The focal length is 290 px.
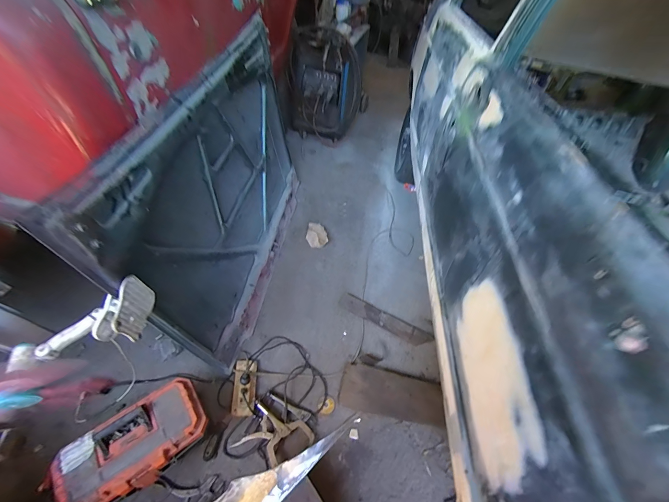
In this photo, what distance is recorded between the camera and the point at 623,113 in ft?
5.12

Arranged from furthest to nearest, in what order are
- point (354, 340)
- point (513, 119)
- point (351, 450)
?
1. point (354, 340)
2. point (351, 450)
3. point (513, 119)

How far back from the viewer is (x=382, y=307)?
1.44m

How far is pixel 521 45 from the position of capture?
72.5 centimetres

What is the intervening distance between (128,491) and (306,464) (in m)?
0.51

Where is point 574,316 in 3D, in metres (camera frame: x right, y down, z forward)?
(0.285, 0.078, 0.342)

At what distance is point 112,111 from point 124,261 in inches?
19.56

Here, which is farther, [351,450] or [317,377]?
[317,377]

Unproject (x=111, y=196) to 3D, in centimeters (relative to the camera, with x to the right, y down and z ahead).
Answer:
(-46.2, -11.4, 59.8)

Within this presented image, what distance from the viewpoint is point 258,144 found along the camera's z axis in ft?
4.42

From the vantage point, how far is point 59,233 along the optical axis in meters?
0.50

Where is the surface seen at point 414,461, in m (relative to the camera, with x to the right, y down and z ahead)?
(0.294, 0.770, 1.055)

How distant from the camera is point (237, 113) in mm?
1154

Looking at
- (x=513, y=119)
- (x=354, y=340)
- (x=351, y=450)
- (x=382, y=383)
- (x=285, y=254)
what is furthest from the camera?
(x=285, y=254)

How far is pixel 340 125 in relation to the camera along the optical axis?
203.3 centimetres

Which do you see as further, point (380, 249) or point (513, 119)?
point (380, 249)

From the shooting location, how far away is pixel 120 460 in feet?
2.65

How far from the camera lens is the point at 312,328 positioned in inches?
51.43

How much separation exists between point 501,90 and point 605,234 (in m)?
0.46

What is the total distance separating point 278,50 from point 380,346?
1759 millimetres

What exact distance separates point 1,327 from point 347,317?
109.9 centimetres

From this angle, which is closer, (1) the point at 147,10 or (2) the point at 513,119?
(2) the point at 513,119
